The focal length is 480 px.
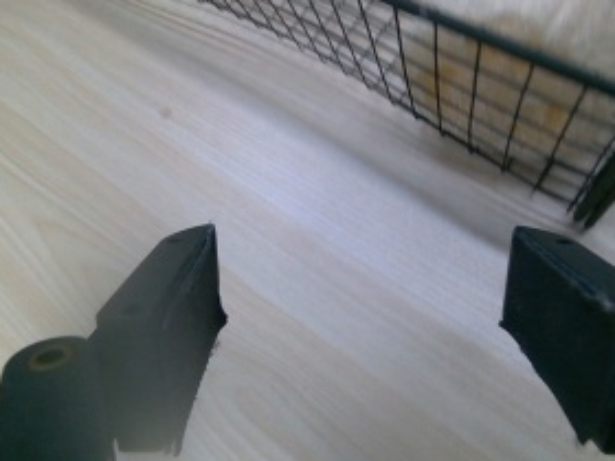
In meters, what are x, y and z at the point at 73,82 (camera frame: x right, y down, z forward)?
(-0.125, -0.079, 0.256)

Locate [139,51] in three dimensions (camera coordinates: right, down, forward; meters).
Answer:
(-0.087, -0.093, 0.248)

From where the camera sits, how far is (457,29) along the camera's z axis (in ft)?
0.358

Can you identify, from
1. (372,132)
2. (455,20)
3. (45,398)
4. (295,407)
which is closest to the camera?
(45,398)

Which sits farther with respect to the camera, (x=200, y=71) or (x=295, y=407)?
(x=200, y=71)

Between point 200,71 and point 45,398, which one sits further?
point 200,71

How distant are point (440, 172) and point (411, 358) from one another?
71 millimetres

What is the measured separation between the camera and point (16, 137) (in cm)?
25.6

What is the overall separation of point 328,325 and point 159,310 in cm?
11.1

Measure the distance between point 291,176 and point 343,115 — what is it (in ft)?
0.113

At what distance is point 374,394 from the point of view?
0.542 feet

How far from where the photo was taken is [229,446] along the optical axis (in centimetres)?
17.4

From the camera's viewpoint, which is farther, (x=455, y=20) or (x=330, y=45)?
(x=330, y=45)

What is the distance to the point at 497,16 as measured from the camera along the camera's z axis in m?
0.121

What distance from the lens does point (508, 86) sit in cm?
12.7

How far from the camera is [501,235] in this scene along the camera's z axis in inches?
6.64

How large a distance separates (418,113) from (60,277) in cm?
17.4

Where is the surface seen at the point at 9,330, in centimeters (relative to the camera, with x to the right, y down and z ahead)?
(-13.5, 4.6, 21.9)

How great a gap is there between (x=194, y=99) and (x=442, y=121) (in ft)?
0.389

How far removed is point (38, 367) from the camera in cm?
6.6

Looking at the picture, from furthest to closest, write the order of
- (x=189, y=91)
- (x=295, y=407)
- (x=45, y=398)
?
(x=189, y=91), (x=295, y=407), (x=45, y=398)

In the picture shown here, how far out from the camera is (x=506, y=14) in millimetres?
120

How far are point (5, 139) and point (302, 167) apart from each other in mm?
171
